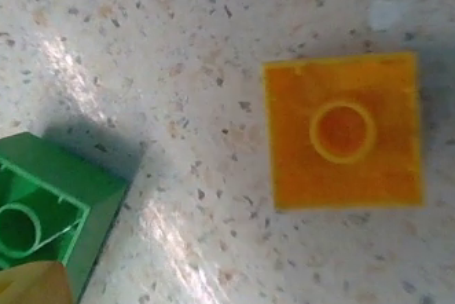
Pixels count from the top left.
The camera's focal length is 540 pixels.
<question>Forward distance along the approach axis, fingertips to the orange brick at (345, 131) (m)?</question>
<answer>roughly 0.030m</answer>
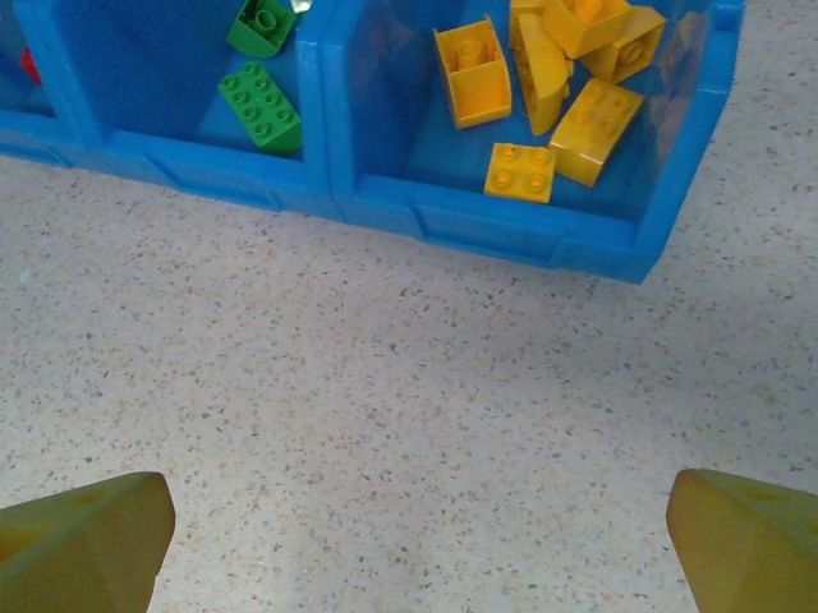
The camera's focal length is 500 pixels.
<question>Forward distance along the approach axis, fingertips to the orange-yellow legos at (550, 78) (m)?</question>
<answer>roughly 0.231m</answer>
